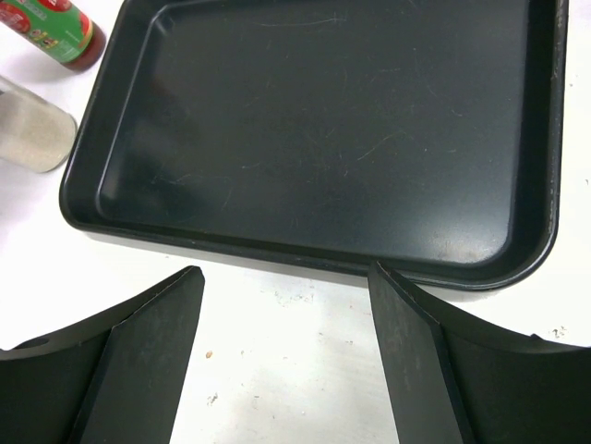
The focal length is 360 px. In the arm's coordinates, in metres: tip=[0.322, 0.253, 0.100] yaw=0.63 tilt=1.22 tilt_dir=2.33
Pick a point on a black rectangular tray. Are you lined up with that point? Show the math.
Black rectangular tray: pixel (329, 134)
Spot straight below the gripper: (335, 296)
Error right in the image ≈ 0.002 m
Error up in the image ≈ 0.108 m
Image right, in the arm's axes = (cos(yaw), sin(yaw)) = (cos(0.63), sin(0.63)) = (0.808, 0.589)
Image up, in the arm's axes = (-sin(yaw), cos(yaw)) = (-0.589, 0.808)
Move = error right × image right + error up × image up = 0.002 × (0.808, 0.589) + 0.108 × (-0.589, 0.808) = (-0.062, 0.088) m
Target = tip + move = (0.322, 0.253) + (-0.062, 0.088) = (0.260, 0.341) m
Distance to move = √((-0.062)² + 0.088²) = 0.108 m
Lined up (within 0.02 m)? 0.108 ≥ 0.02, so no
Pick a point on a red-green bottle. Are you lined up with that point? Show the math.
Red-green bottle: pixel (54, 25)
Spot straight below the gripper: (335, 296)
Error right in the image ≈ -0.227 m
Error up in the image ≈ 0.242 m
Image right, in the arm's axes = (cos(yaw), sin(yaw)) = (cos(0.63), sin(0.63)) = (0.808, 0.589)
Image up, in the arm's axes = (-sin(yaw), cos(yaw)) = (-0.589, 0.808)
Move = error right × image right + error up × image up = -0.227 × (0.808, 0.589) + 0.242 × (-0.589, 0.808) = (-0.326, 0.062) m
Target = tip + move = (0.322, 0.253) + (-0.326, 0.062) = (-0.004, 0.315) m
Distance to move = √((-0.326)² + 0.062²) = 0.332 m
Lined up (within 0.02 m)? 0.332 ≥ 0.02, so no
